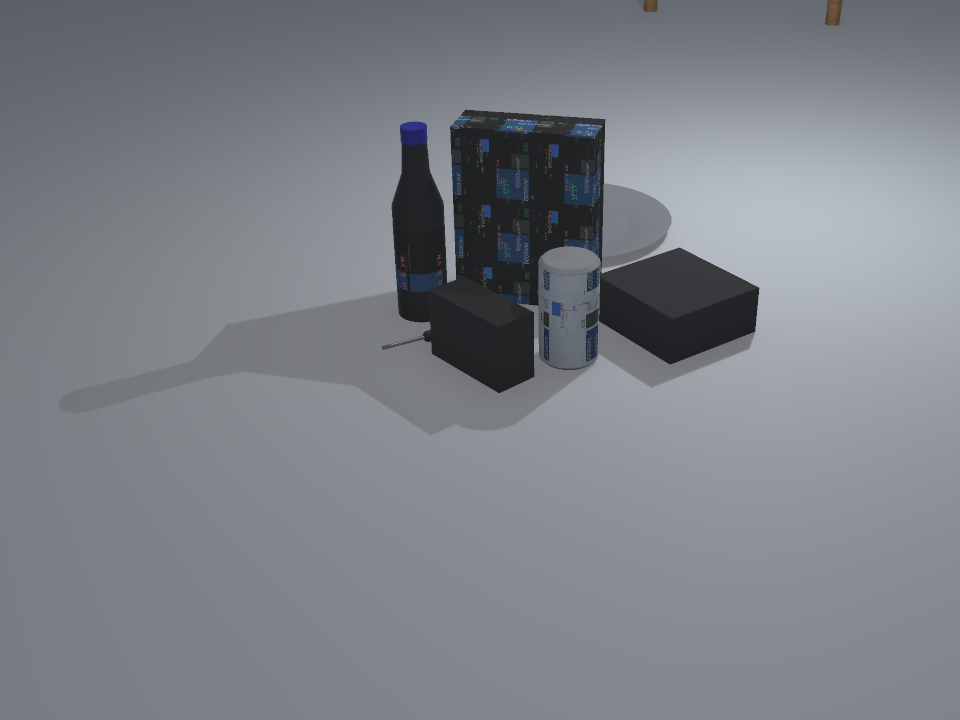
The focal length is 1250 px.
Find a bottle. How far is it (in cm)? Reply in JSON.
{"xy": [417, 227], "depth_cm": 141.8}
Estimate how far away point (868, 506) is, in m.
1.146
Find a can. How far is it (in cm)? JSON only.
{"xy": [569, 307], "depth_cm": 133.0}
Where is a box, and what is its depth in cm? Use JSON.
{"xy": [677, 304], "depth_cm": 137.7}
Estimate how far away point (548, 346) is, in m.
1.365
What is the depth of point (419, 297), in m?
1.463
